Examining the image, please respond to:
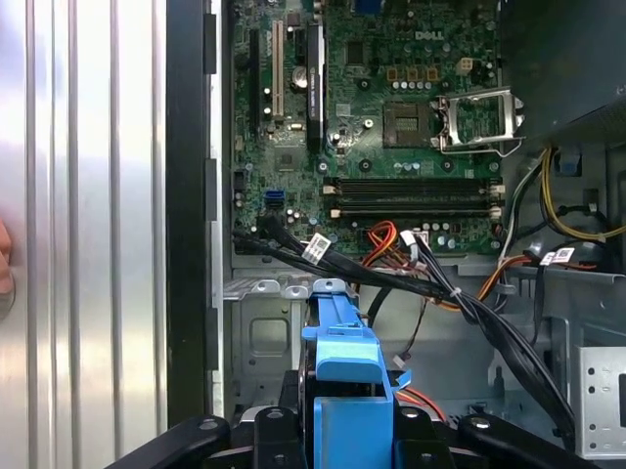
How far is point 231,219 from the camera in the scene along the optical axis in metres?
0.348

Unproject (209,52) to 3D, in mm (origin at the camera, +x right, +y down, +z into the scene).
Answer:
(-52, -96, 198)

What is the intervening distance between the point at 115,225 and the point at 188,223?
21.3cm

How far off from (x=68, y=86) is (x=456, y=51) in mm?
366

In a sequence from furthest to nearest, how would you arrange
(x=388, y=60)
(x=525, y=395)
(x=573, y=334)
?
(x=388, y=60), (x=525, y=395), (x=573, y=334)

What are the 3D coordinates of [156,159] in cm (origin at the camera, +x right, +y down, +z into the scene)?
(-14.7, -7.5, 36.8)

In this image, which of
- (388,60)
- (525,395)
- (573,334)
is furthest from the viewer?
(388,60)

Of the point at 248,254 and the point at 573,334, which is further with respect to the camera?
the point at 248,254

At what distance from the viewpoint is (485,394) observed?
0.369 metres

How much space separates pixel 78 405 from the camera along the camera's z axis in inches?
14.26

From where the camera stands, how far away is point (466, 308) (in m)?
0.290

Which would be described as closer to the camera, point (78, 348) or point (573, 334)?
point (573, 334)

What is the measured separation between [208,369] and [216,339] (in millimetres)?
16

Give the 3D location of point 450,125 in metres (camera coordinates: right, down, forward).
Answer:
(0.126, -0.102, 0.347)

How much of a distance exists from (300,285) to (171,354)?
0.073 meters

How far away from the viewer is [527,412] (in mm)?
324

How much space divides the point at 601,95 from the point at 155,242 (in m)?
0.367

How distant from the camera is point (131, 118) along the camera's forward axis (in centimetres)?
36.8

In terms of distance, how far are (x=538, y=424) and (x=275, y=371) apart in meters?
0.224

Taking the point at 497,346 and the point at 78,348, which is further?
the point at 78,348

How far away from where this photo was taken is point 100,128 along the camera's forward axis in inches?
14.43

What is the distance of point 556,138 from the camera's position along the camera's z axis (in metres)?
0.313

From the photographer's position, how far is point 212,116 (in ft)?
0.658
